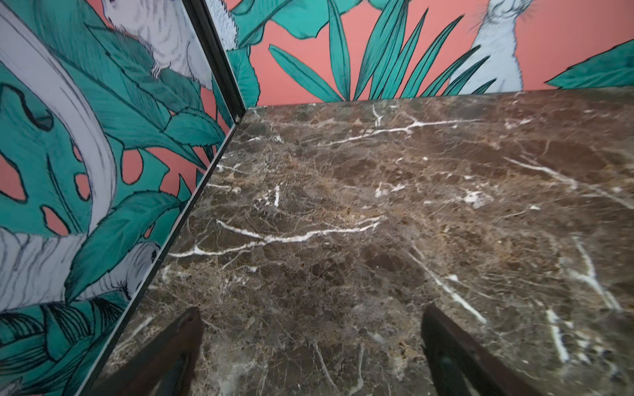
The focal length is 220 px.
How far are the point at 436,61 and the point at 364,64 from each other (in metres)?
0.13

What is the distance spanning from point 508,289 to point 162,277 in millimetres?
383

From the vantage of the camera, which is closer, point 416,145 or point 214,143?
point 416,145

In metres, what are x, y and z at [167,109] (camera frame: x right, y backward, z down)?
(-0.236, -0.364, -0.126)

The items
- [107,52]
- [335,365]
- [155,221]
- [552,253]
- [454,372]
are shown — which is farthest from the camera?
[155,221]

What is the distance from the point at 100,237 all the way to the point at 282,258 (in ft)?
0.74

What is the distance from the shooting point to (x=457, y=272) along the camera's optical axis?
236 mm

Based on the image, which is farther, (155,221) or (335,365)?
(155,221)

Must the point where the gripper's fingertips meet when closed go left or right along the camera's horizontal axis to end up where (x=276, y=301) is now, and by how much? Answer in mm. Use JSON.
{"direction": "left", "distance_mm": 38}

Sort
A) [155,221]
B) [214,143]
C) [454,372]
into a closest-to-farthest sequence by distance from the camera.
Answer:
[454,372] → [155,221] → [214,143]

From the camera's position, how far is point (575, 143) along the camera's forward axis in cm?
32.5

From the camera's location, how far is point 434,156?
1.135 ft

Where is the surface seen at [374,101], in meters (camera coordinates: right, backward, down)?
(0.132, -0.468, -0.176)

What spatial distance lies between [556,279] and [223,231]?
0.38 m

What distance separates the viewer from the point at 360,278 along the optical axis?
245 millimetres

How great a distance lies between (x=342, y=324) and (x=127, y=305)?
0.978 ft

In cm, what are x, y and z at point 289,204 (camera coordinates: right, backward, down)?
(-3.3, -32.2, 1.8)

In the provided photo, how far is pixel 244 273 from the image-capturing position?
264 mm

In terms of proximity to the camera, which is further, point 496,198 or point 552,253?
point 496,198

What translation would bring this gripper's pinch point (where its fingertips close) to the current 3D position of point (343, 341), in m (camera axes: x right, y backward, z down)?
(0.031, -0.116, 0.081)

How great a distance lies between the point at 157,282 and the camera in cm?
27.3

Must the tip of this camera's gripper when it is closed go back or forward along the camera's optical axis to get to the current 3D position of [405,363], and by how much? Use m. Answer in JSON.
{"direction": "forward", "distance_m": 0.100}

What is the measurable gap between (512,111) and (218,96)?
22.23 inches

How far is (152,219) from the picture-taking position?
341mm

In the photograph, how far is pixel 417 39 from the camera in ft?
1.31

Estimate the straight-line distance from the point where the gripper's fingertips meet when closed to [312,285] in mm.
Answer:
159

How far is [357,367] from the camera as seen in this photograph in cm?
19.6
